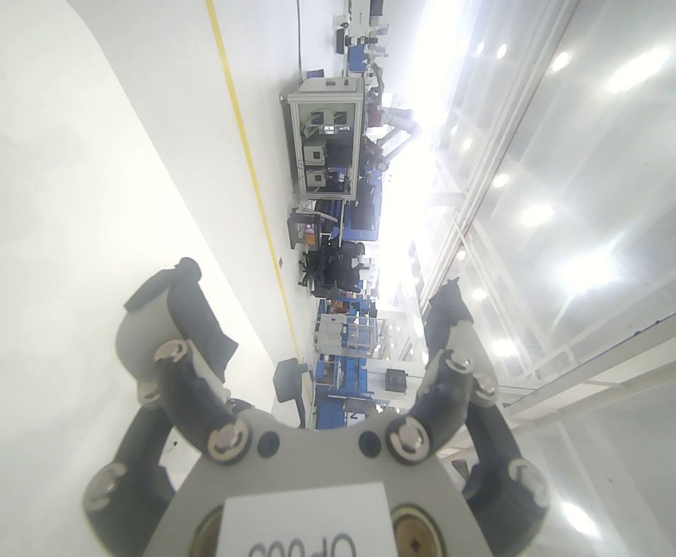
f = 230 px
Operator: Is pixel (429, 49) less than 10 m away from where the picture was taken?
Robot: Yes.
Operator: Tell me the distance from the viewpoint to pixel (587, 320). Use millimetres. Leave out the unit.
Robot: 3214
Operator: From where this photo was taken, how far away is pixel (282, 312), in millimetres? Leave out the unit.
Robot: 3279
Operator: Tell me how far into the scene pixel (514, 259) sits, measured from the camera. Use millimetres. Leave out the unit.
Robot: 4272
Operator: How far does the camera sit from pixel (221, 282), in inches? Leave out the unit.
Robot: 18.8
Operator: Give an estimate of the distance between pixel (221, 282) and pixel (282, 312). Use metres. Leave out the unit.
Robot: 2.872
